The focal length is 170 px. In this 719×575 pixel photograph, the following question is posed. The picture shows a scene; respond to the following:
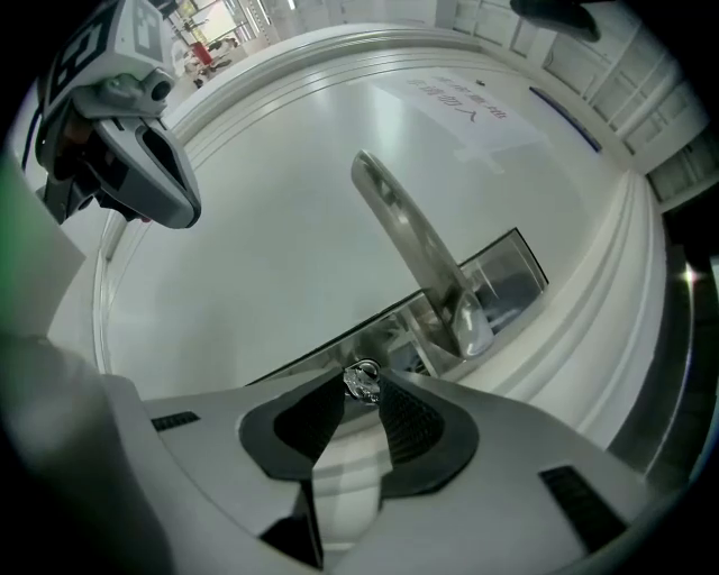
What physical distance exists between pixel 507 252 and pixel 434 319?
105 millimetres

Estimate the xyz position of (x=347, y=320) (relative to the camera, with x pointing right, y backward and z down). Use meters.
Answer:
(-0.012, -0.149, 0.030)

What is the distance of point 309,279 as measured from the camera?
15.9 centimetres

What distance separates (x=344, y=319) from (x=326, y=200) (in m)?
0.127

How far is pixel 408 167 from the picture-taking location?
0.165 metres

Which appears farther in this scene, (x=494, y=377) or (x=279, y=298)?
(x=279, y=298)

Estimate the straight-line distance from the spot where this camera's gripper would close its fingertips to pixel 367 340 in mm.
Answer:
34

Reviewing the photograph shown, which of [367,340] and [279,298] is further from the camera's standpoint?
[279,298]

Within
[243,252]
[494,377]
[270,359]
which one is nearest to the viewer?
[494,377]

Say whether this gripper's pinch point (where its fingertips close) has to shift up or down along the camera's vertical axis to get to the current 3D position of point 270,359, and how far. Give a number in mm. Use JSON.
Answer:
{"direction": "down", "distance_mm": 21}

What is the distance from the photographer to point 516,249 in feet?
0.438

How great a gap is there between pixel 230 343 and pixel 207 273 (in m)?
0.101

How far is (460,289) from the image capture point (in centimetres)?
7.5

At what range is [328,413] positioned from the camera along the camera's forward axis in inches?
3.59

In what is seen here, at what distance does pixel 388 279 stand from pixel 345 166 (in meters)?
0.144

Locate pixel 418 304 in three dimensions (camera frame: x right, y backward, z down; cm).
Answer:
(4.6, -13.2, 1.5)

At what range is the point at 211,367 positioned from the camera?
6.23 inches

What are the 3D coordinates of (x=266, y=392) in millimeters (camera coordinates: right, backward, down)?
(-45, -67, 50)

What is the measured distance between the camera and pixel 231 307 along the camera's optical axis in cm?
16.6

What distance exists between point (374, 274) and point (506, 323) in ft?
0.429

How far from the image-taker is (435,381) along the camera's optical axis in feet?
0.282

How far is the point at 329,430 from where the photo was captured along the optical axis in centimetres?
9.2

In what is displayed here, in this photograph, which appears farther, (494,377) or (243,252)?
(243,252)

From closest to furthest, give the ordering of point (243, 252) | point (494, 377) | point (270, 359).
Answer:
point (494, 377) < point (270, 359) < point (243, 252)

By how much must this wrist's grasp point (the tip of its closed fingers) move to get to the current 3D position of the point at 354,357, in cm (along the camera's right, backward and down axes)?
(0.2, -2.9, 0.6)

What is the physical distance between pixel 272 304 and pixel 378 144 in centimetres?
22.8

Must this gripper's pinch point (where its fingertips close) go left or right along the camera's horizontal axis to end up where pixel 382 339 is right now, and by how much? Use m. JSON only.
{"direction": "right", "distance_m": 0.025}
